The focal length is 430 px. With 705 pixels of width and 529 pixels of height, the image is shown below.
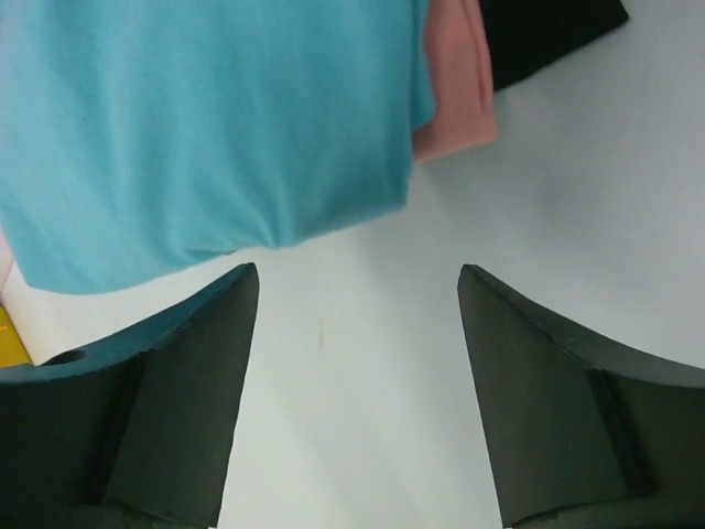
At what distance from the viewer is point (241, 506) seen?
0.39 metres

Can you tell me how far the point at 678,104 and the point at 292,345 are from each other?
274 mm

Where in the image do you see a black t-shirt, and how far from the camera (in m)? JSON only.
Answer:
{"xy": [552, 33], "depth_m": 0.188}

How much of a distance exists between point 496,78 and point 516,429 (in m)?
0.15

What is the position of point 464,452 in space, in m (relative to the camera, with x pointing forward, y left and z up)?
(0.256, -0.062, -0.115)

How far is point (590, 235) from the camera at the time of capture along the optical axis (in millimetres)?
205

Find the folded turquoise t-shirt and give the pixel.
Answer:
[209,132]

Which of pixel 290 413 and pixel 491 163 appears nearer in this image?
pixel 491 163

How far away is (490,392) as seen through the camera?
0.407ft

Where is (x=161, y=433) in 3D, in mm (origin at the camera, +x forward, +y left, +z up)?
(82, 39, -33)

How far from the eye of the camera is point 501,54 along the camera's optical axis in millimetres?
190

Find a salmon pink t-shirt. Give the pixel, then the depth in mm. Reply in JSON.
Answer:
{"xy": [456, 76], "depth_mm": 178}

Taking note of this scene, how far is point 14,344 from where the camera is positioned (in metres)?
0.69

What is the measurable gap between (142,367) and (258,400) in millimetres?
308

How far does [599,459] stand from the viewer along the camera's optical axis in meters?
0.07

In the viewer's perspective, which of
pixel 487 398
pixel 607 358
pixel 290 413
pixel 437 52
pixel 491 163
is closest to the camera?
pixel 607 358

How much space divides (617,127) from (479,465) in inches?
7.74

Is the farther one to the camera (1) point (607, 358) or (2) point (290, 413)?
(2) point (290, 413)

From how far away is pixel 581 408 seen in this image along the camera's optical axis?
76 mm

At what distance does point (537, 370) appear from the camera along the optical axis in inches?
3.67
